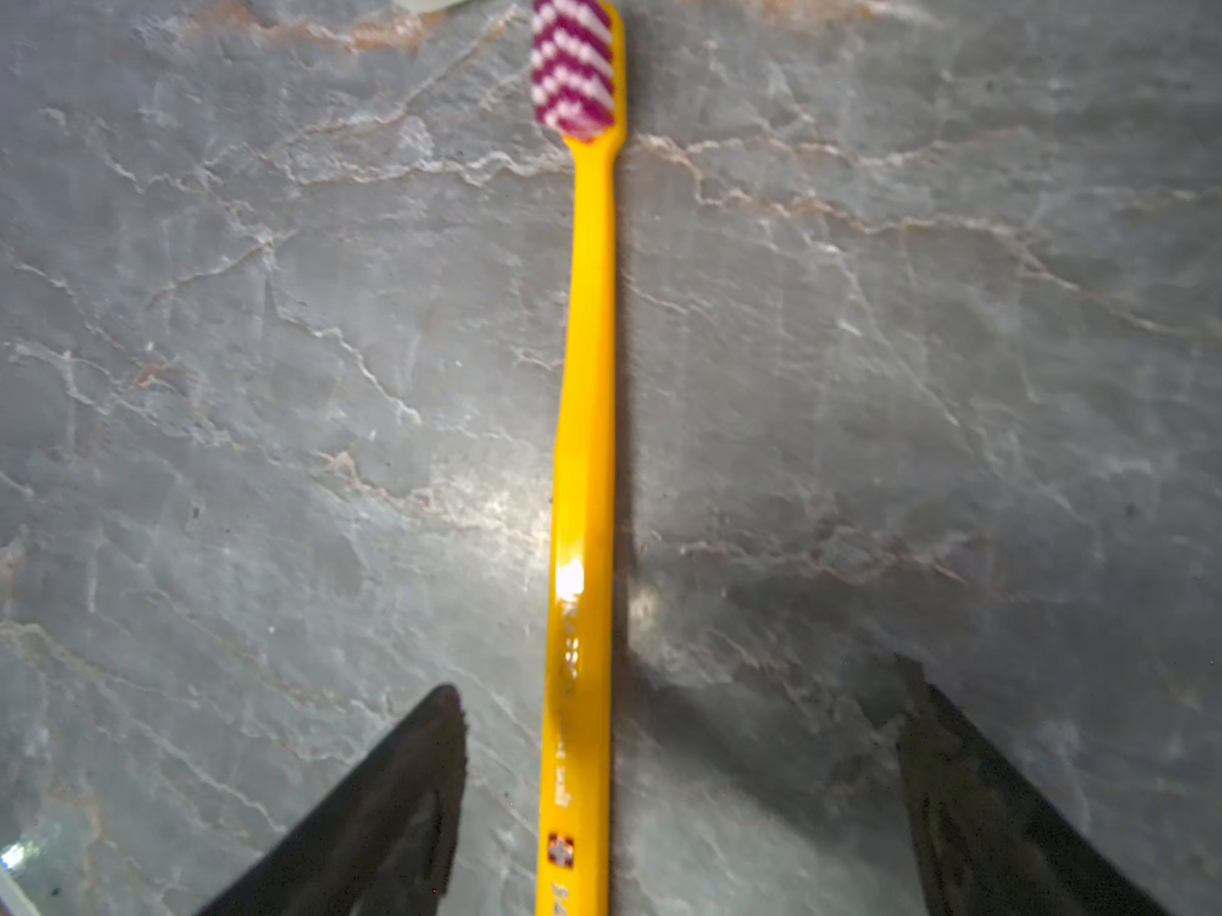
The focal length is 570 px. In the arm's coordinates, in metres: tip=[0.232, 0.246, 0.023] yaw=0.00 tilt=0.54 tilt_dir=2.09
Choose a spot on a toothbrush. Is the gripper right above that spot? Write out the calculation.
Toothbrush: at (581, 107)
Where the gripper would land: (702, 684)
Gap right in the image ~ -0.016 m
Gap up in the image ~ 0.096 m
Image right, in the arm's axes = (cos(yaw), sin(yaw)) = (cos(0.00), sin(0.00)) = (1.000, 0.000)
Image up, in the arm's axes = (-sin(yaw), cos(yaw)) = (0.000, 1.000)
Move = gap right * image right + gap up * image up = -0.016 * (1.000, 0.000) + 0.096 * (0.000, 1.000) = (-0.016, 0.096) m
New position = tip + move = (0.232, 0.246) + (-0.016, 0.096) = (0.216, 0.342) m
Distance to move = sqrt((-0.016)**2 + 0.096**2) = 0.097 m
Lined up (within 0.02 m)? 0.097 >= 0.02, so no
